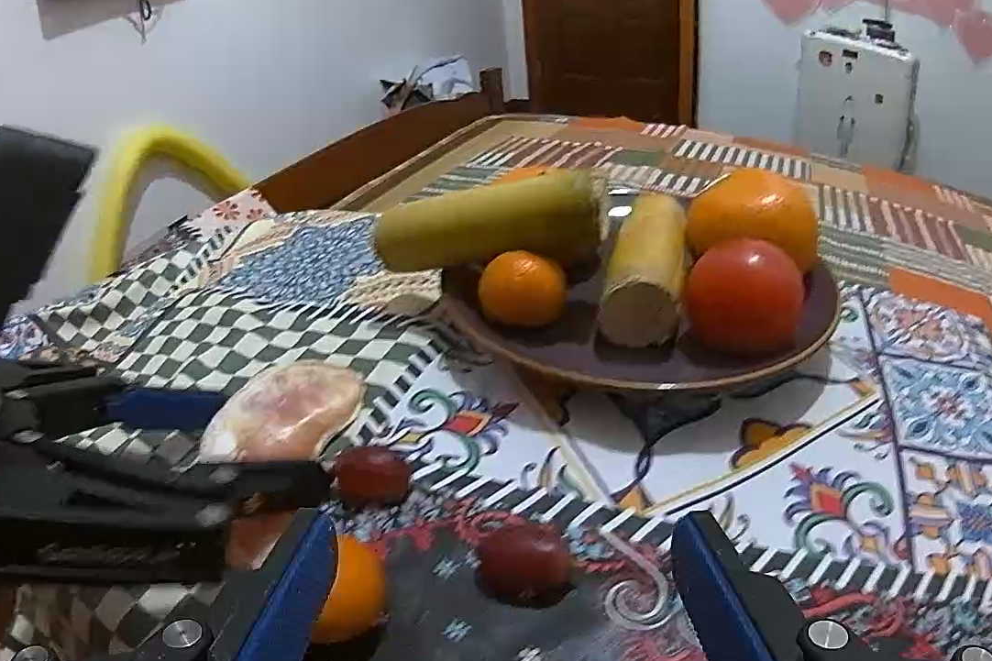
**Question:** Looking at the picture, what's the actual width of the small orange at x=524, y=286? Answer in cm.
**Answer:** 3.7 cm.

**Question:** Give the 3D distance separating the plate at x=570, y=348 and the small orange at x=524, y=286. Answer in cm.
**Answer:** 3.3 cm.

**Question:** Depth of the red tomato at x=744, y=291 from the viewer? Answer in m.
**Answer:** 0.201 m.

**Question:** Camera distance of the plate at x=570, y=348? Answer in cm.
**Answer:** 23.9 cm.

